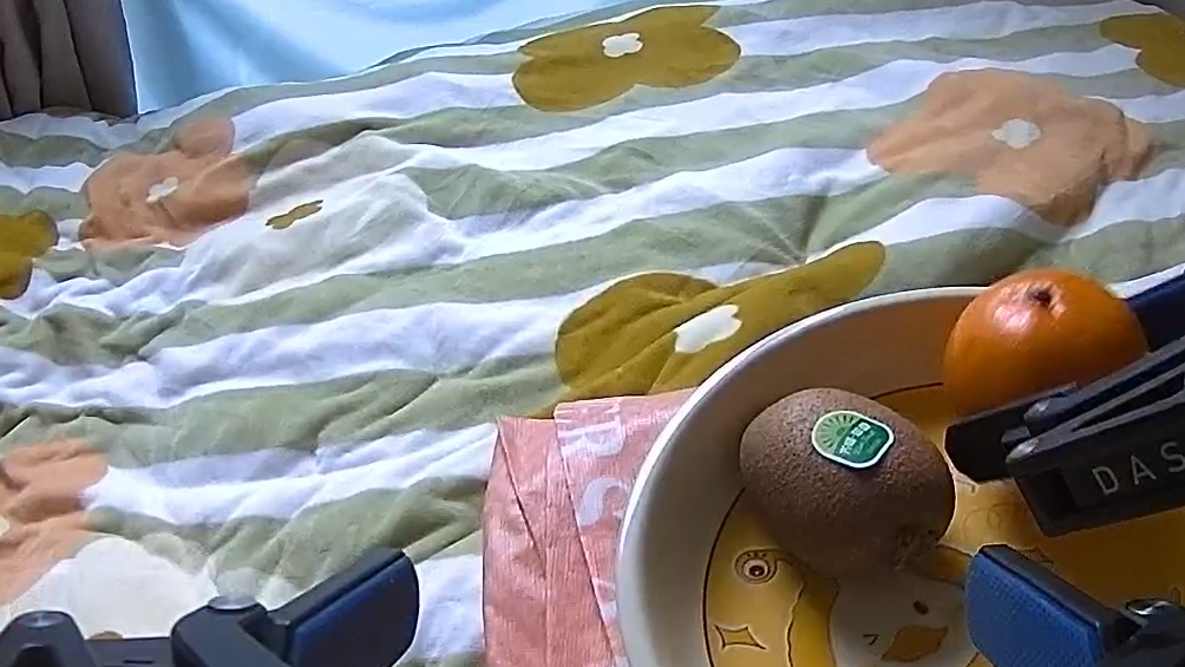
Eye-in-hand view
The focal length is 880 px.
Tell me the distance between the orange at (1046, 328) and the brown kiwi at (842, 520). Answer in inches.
about 3 in
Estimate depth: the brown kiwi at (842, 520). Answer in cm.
about 22 cm
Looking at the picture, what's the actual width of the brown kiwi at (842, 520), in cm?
about 5 cm
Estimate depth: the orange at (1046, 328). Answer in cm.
about 22 cm
